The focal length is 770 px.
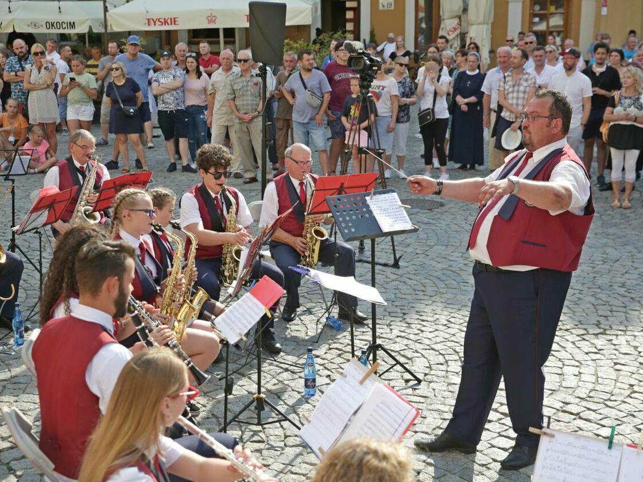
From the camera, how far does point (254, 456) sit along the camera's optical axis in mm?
4603

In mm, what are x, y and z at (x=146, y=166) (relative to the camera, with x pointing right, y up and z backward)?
(-2981, 1278, -13167)

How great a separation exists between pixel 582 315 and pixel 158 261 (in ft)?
12.1

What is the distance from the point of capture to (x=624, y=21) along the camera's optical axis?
72.8 feet

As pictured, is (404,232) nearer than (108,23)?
Yes

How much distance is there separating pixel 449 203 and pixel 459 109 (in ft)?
7.94

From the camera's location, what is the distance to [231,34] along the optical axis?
80.1ft

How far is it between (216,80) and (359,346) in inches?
281

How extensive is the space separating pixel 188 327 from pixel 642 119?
24.2 ft

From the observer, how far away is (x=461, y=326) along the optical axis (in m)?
6.55

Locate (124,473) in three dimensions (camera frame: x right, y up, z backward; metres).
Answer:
(-0.71, -0.84, -2.77)

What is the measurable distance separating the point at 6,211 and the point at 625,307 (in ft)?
25.7

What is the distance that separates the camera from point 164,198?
19.1ft

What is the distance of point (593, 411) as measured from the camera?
511 cm

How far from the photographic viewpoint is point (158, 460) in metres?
3.03

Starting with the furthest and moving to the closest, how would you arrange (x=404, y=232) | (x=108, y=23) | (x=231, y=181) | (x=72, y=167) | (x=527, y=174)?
(x=108, y=23), (x=231, y=181), (x=72, y=167), (x=404, y=232), (x=527, y=174)

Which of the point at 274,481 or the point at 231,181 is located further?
the point at 231,181

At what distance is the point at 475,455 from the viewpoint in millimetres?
4625

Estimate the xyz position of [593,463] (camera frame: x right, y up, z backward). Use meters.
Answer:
(1.05, -0.86, -2.98)

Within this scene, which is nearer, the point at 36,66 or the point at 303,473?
the point at 303,473

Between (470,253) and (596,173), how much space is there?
29.2 ft

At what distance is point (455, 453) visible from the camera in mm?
4642

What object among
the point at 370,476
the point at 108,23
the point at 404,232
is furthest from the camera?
the point at 108,23
